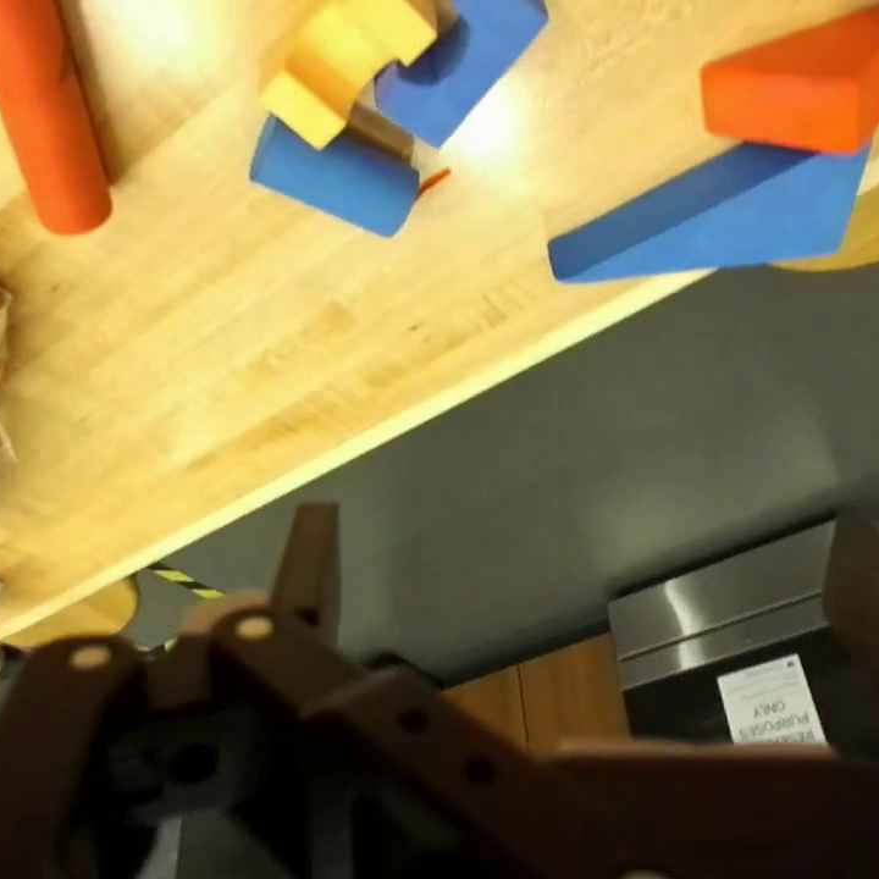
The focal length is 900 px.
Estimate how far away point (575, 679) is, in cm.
278.5
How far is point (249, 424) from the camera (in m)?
0.606
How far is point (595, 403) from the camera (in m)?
2.052
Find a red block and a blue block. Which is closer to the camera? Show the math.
Red block: pixel (803, 93), depth: about 40.0 cm
Blue block: pixel (755, 209), depth: about 44.6 cm
Compare the depths: 40.0 < 44.6
Answer: red block
